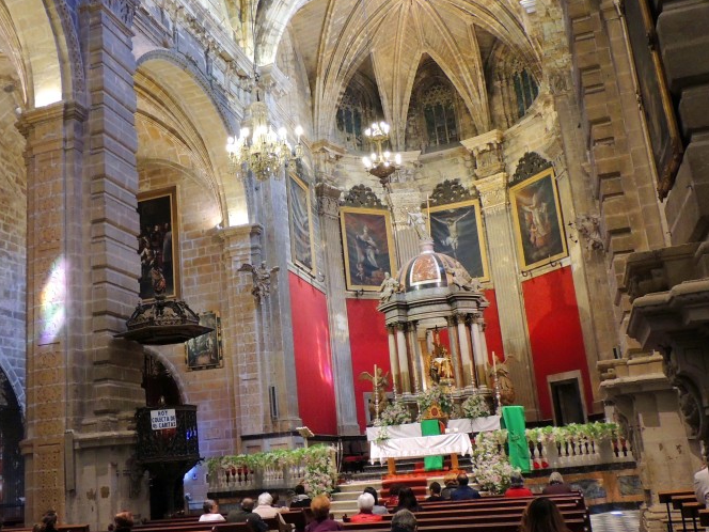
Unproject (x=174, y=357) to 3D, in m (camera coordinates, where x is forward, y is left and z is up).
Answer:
(19.81, 4.63, -2.35)

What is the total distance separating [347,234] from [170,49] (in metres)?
11.0

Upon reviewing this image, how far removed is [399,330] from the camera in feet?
68.6

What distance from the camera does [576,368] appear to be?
22604 millimetres

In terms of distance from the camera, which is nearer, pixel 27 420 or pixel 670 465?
pixel 670 465

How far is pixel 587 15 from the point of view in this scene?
873 centimetres

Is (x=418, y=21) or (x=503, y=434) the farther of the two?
(x=418, y=21)

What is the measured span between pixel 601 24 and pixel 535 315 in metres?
16.3

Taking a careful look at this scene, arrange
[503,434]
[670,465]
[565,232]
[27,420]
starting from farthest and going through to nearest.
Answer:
1. [565,232]
2. [503,434]
3. [27,420]
4. [670,465]

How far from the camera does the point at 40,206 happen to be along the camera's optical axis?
11.1 meters

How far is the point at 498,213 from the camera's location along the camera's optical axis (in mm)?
25619

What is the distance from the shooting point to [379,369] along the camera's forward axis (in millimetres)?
24105

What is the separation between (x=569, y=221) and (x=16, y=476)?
52.9ft

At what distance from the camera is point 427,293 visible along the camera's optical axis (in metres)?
20.6

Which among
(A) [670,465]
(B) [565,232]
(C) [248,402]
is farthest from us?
(B) [565,232]

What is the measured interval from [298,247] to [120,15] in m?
10.1

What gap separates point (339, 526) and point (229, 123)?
1289 cm

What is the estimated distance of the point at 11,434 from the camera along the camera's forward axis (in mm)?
18156

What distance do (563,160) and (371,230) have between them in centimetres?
664

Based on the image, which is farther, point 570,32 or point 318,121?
point 318,121

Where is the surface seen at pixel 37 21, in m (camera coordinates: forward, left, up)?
(11.30, 4.69, 3.62)

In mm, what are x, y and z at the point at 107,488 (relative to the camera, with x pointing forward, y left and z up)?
(10205, 3302, -2978)

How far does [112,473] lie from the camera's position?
33.7 feet
